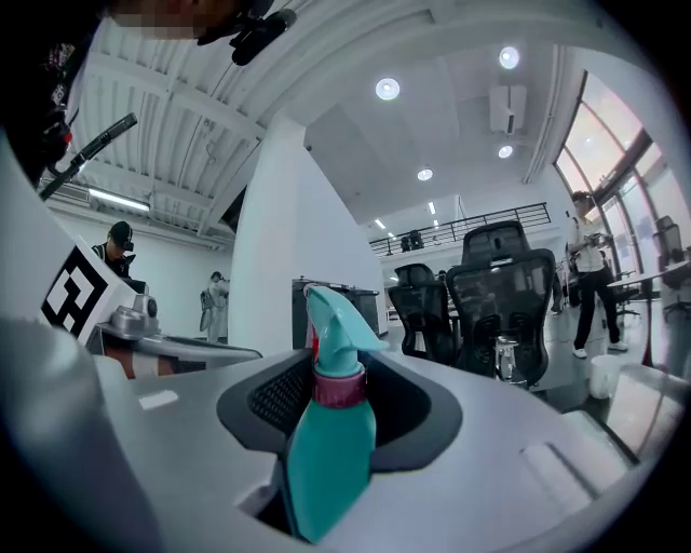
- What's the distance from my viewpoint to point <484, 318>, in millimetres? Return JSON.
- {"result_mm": 626}
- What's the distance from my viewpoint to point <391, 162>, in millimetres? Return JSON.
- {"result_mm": 4734}
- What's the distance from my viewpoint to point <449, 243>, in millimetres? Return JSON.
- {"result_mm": 4815}
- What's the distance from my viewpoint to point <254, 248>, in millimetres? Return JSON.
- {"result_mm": 728}
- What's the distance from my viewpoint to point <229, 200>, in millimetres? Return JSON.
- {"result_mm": 1967}
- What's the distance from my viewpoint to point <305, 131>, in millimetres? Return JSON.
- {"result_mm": 1144}
